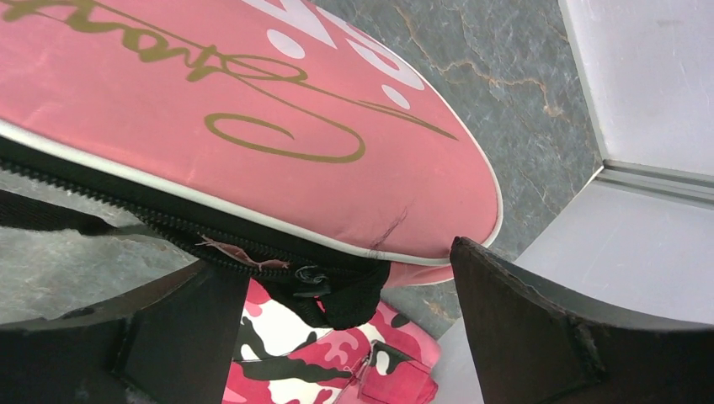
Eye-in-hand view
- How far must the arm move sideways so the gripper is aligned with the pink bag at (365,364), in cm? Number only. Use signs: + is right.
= +1.3
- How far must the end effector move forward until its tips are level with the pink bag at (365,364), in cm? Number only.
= 3.1
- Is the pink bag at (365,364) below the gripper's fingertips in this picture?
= yes
